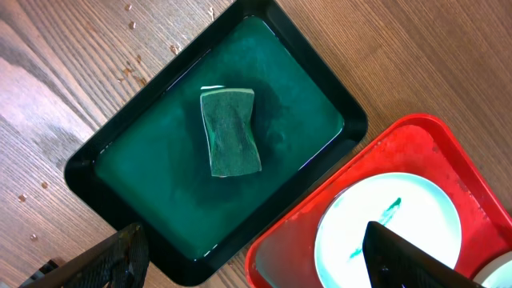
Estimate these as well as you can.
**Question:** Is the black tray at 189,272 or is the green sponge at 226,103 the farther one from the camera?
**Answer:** The black tray is the farther one.

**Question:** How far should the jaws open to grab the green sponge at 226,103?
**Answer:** About 4.6 cm across.

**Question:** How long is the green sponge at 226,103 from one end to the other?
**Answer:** Roughly 8.8 cm.

